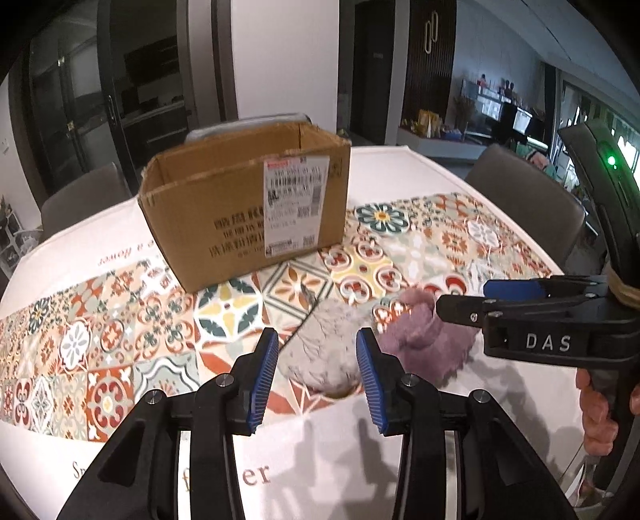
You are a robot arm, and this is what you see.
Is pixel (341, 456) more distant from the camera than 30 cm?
No.
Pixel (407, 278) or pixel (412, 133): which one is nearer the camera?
Pixel (407, 278).
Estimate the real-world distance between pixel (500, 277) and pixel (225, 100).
139.1 cm.
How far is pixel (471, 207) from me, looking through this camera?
44.6 cm.
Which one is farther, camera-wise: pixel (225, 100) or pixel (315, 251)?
Pixel (225, 100).
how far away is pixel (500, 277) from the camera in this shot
31.1 cm.
